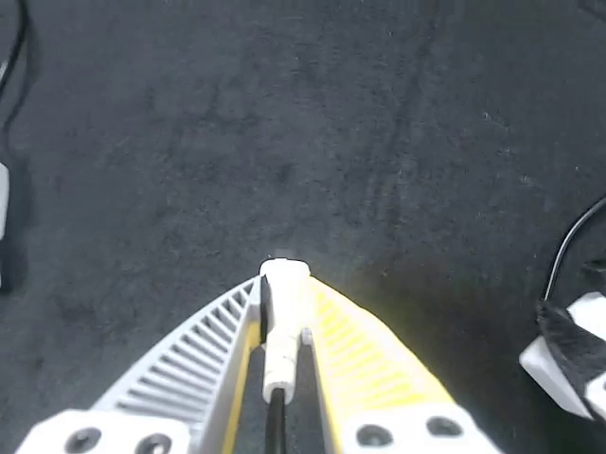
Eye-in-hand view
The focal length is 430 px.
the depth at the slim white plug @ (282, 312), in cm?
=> 12.9 cm.
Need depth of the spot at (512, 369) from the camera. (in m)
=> 0.193 m.
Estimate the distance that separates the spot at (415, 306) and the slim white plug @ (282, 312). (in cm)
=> 9.9 cm.
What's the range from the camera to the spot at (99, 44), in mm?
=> 274 mm.
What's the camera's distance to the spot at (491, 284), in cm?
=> 20.6 cm.
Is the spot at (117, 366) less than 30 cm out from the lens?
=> Yep.
